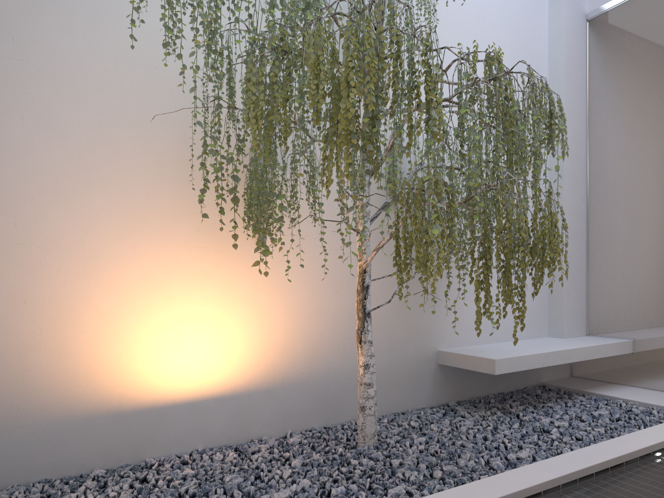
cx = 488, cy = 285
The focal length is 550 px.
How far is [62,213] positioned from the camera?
271cm

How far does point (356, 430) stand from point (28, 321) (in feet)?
5.90

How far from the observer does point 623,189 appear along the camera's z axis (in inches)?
178

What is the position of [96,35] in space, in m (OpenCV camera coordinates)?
(-2.01, -1.28, 2.79)

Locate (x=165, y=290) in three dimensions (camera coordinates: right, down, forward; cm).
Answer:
(-175, 3, 299)

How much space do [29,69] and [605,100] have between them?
3833 mm

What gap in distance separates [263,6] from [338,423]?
104 inches

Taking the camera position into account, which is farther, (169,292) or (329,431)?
(329,431)

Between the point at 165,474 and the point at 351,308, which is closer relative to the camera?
the point at 165,474

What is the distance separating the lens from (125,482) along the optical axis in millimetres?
2583

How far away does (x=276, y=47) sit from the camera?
2336mm

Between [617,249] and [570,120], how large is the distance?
1.20 metres

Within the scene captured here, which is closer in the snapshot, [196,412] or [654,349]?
[196,412]

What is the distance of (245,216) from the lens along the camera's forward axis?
2.73 m

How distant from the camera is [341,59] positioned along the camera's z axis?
3.60 m

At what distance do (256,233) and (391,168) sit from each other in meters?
0.91

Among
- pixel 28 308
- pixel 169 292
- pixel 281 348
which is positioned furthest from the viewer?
pixel 281 348

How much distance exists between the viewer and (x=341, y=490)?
8.02 ft

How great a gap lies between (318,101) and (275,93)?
0.37 metres

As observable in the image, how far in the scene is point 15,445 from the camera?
2605mm

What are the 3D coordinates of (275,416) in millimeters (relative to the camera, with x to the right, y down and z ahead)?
(-1275, 804, 3355)

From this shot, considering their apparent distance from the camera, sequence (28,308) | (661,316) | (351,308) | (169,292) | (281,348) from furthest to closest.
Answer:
1. (661,316)
2. (351,308)
3. (281,348)
4. (169,292)
5. (28,308)

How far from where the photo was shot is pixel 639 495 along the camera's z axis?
93.5 inches
